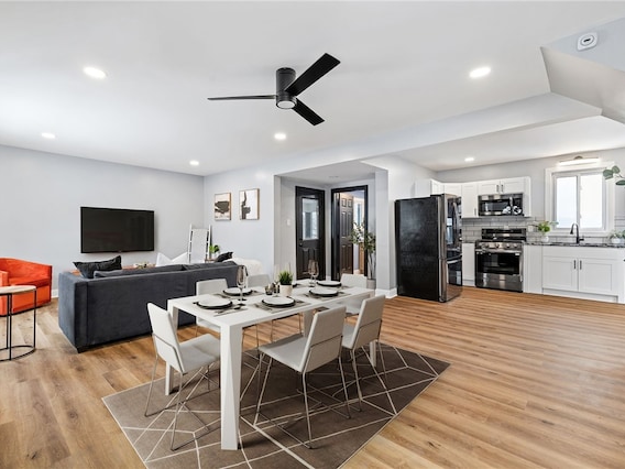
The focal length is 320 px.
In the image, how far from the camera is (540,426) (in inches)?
83.0

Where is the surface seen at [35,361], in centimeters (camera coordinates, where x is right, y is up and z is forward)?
(-258, -119, 285)

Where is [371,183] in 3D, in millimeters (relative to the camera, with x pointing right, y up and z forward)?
(1267, 1115, 7030)

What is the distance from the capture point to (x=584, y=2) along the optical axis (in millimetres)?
2011

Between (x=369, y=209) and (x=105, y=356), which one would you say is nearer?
(x=105, y=356)

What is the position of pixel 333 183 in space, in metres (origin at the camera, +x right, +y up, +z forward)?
(0.49, 1.21, 7.57)

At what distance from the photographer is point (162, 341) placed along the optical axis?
1.96m

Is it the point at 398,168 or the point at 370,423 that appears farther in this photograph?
the point at 398,168

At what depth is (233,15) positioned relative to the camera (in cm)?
202

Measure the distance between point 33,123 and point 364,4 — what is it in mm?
4345

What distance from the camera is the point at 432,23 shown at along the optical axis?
7.10 ft

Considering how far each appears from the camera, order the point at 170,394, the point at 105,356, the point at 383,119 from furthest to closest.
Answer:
the point at 383,119 → the point at 105,356 → the point at 170,394

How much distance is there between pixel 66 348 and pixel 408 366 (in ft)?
11.2

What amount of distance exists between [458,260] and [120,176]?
677 centimetres

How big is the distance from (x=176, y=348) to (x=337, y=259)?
6041mm

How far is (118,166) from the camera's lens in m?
6.29

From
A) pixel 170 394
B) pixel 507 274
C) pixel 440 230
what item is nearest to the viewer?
pixel 170 394

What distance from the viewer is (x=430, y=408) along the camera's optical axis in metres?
2.28

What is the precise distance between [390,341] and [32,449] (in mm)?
3070

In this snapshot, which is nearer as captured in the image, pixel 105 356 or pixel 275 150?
pixel 105 356

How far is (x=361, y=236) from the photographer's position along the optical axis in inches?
274

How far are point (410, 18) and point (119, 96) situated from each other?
110 inches

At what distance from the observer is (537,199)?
646 centimetres
